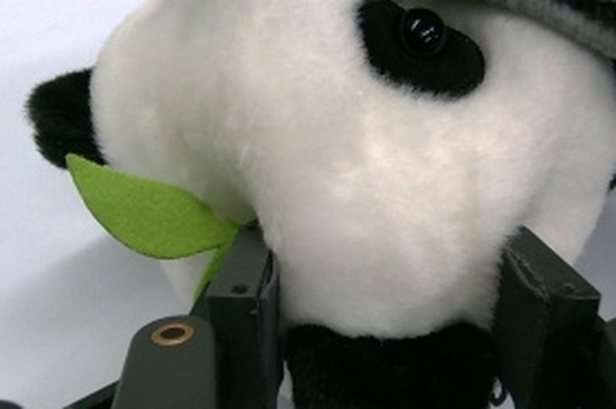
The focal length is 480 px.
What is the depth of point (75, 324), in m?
0.144
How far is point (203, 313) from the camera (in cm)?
8.2
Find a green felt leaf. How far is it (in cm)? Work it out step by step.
Position in the image: (144, 212)
Endpoints: (134, 249), (156, 183)
Size in pixels = sqrt((156 - 134)^2 + (249 - 183)^2) = 70 px
Real size: about 1.5 cm
Depth = focal length * real size / size in pixels = 480 * 1.5 / 70 = 10.3 cm
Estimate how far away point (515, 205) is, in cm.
9.1
